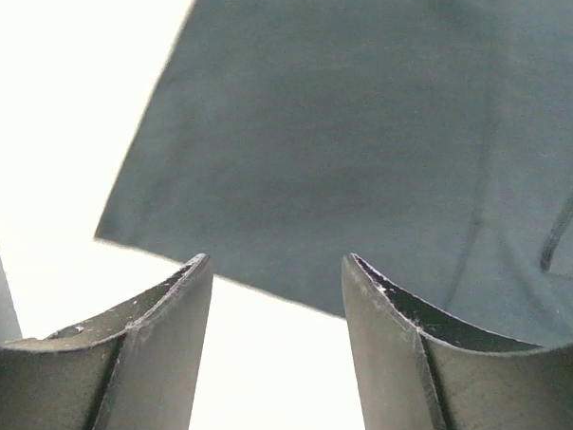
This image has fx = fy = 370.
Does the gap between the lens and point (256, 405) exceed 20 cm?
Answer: Yes
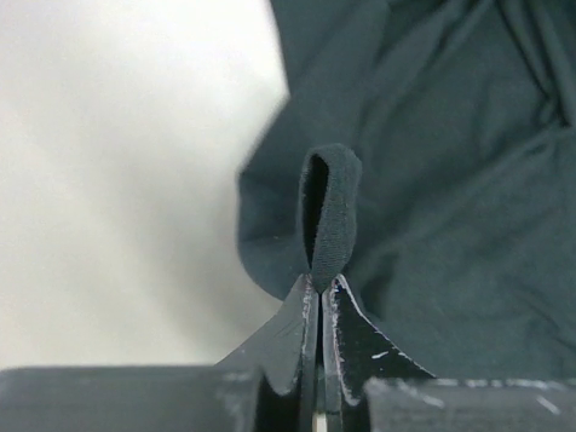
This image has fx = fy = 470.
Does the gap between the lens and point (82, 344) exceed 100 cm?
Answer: No
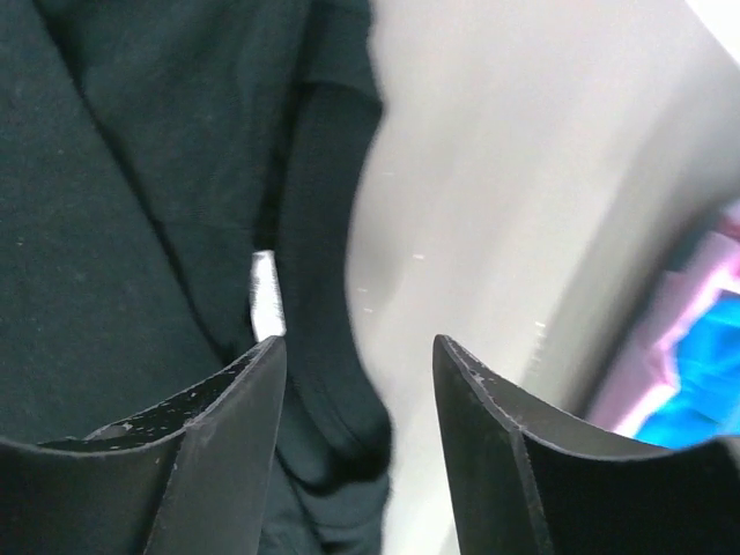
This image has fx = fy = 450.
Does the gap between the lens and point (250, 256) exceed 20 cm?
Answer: No
